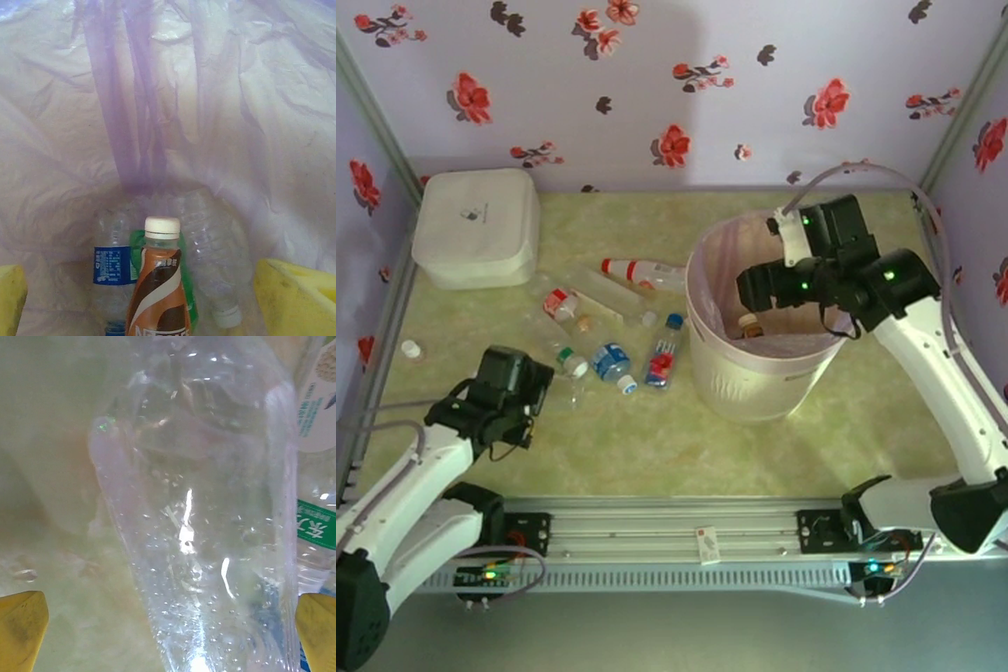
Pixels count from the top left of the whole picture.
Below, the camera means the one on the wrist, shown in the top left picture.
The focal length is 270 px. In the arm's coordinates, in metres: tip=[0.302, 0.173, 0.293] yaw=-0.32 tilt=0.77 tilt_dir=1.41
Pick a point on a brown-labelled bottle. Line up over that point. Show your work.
Brown-labelled bottle: at (158, 287)
Spot straight below the gripper: (165, 265)
Offset right in the picture ≈ -0.007 m
Offset up in the picture ≈ -0.017 m
Picture right, in the arm's axes = (cos(yaw), sin(yaw)) = (cos(-0.32), sin(-0.32)) = (0.949, -0.315)
Picture up, in the arm's axes = (-sin(yaw), cos(yaw)) = (0.315, 0.949)
Move = offset right * picture right + offset up * picture up = -0.007 * (0.949, -0.315) + (-0.017) * (0.315, 0.949) = (-0.012, -0.014) m
Target = tip + move = (0.302, 0.173) + (-0.012, -0.014) = (0.290, 0.159) m
Length of the move = sqrt((-0.012)^2 + (-0.014)^2) = 0.018 m
Lined up before moving (within 0.02 m)? 0.018 < 0.02, so yes
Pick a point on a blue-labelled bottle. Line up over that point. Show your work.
Blue-labelled bottle: at (111, 262)
Spot straight below the gripper: (165, 265)
Offset right in the picture ≈ -0.065 m
Offset up in the picture ≈ 0.003 m
Picture right, in the arm's axes = (cos(yaw), sin(yaw)) = (cos(-0.32), sin(-0.32)) = (0.949, -0.315)
Picture up, in the arm's axes = (-sin(yaw), cos(yaw)) = (0.315, 0.949)
Move = offset right * picture right + offset up * picture up = -0.065 * (0.949, -0.315) + 0.003 * (0.315, 0.949) = (-0.061, 0.023) m
Target = tip + move = (0.302, 0.173) + (-0.061, 0.023) = (0.241, 0.196) m
Length of the move = sqrt((-0.061)^2 + 0.023^2) = 0.065 m
Lined up before moving (within 0.02 m)? 0.065 >= 0.02, so no
